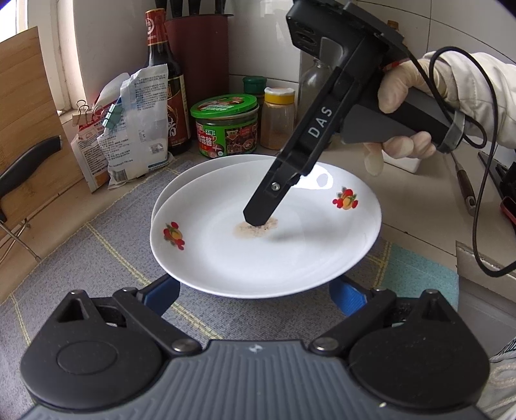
**Question:** How much jaw opening does the yellow-capped spice jar @ <278, 119> require? Round it. Spell it out.
**Answer:** Five centimetres

**Question:** What distance is there between the green-lidded jar @ <225, 126> and the dark sauce bottle @ <167, 80>? Round it. Spell it out.
**Answer:** Eleven centimetres

